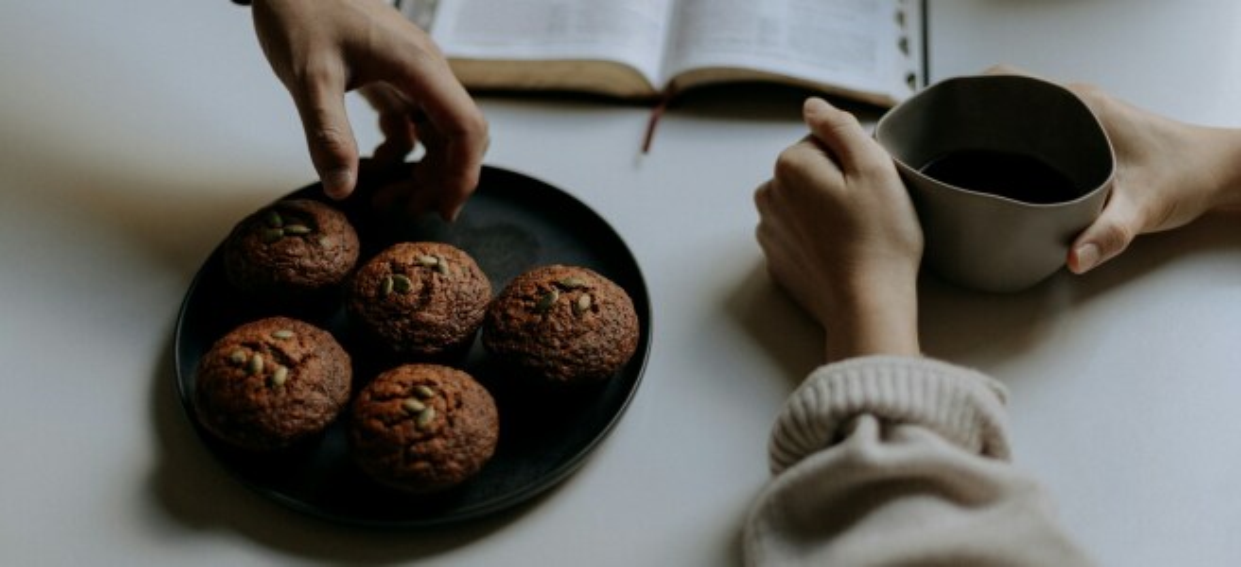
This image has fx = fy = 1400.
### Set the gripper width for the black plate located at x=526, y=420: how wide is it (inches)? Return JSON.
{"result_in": 8}

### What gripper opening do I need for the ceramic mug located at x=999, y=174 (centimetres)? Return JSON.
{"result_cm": 10}

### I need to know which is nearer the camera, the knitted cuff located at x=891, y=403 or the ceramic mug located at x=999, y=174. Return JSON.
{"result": "knitted cuff"}

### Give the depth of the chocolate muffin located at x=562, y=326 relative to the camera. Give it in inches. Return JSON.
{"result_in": 24}

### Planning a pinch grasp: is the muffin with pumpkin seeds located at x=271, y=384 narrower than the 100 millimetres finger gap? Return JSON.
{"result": true}

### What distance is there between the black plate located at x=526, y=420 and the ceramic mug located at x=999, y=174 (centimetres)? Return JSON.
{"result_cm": 25}

